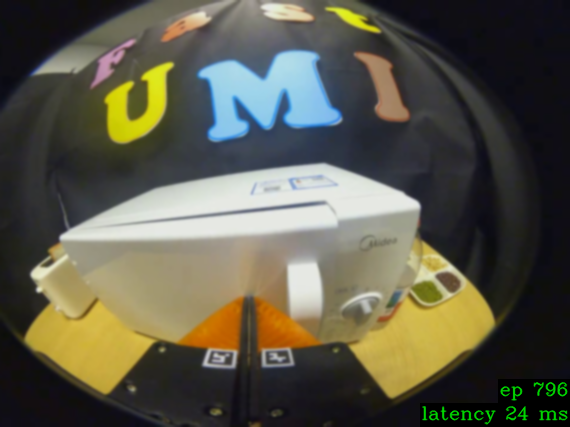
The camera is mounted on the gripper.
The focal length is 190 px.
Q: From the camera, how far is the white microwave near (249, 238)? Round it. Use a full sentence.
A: The distance between the lens and the white microwave near (249, 238) is 11 cm.
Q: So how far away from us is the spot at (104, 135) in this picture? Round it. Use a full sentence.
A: The distance between the lens and the spot at (104, 135) is 39 cm.
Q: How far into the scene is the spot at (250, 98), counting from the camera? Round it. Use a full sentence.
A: In camera coordinates, the spot at (250, 98) has a depth of 41 cm.
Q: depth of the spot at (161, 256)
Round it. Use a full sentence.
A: The z-distance from the camera to the spot at (161, 256) is 11 cm.
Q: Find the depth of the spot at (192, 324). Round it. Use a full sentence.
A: Along the camera's viewing axis, the spot at (192, 324) is 15 cm out.
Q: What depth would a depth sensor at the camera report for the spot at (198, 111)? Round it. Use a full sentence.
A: From the viewpoint of this photo, the spot at (198, 111) is 42 cm away.
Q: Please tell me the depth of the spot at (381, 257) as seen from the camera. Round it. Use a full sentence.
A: The distance between the lens and the spot at (381, 257) is 12 cm.
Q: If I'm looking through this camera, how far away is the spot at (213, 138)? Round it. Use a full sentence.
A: The scene depth at the spot at (213, 138) is 44 cm.
